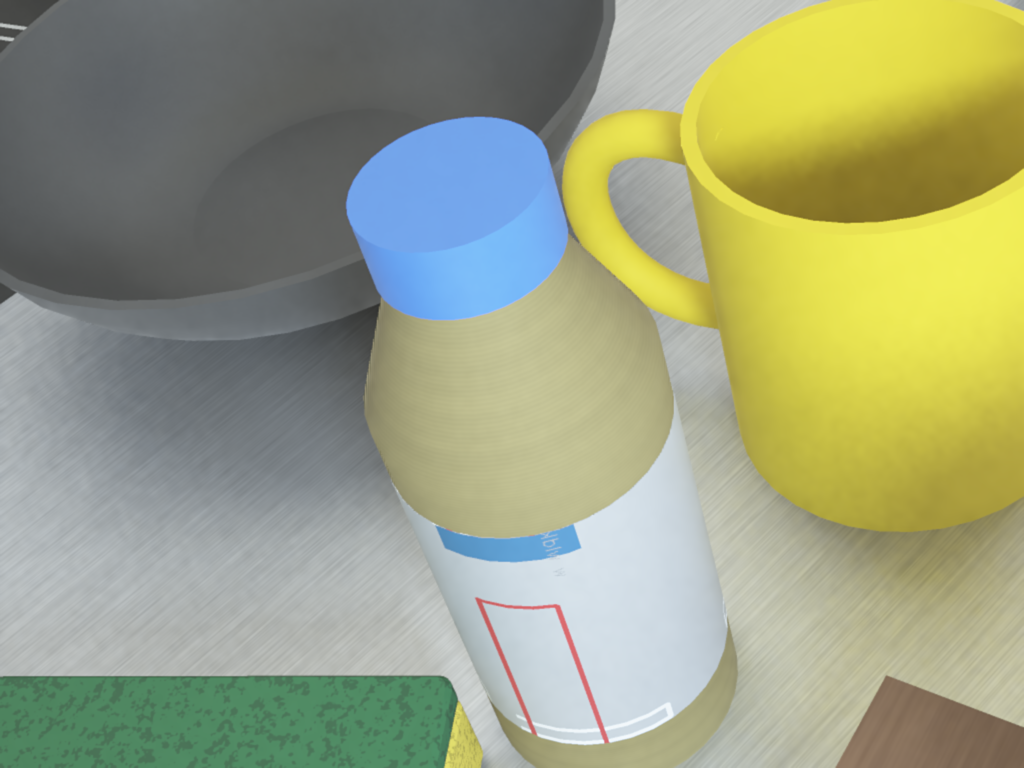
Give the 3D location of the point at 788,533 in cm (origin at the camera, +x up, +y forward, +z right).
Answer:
(-3.1, 33.1, 5.7)

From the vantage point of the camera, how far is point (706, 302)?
351 millimetres

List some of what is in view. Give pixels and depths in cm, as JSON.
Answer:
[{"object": "mug", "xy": [851, 312], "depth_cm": 28.3}, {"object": "bowl", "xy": [248, 144], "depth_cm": 47.1}]

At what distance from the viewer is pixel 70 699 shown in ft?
1.02

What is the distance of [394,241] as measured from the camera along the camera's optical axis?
0.732 feet

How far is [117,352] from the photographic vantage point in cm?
42.5

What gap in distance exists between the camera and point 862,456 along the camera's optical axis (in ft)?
1.02

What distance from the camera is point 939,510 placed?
12.55 inches

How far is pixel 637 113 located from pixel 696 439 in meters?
0.08

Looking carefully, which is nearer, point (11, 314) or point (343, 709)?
point (343, 709)

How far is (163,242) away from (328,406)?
88 millimetres

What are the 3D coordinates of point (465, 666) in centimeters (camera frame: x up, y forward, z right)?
(-5.8, 32.7, -0.9)

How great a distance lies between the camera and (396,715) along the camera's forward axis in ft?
0.95

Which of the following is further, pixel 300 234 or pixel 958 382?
pixel 300 234

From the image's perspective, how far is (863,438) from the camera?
30.7 centimetres

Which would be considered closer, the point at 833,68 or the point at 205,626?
the point at 833,68

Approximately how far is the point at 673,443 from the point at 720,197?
0.170 ft

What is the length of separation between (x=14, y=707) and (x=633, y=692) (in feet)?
0.41
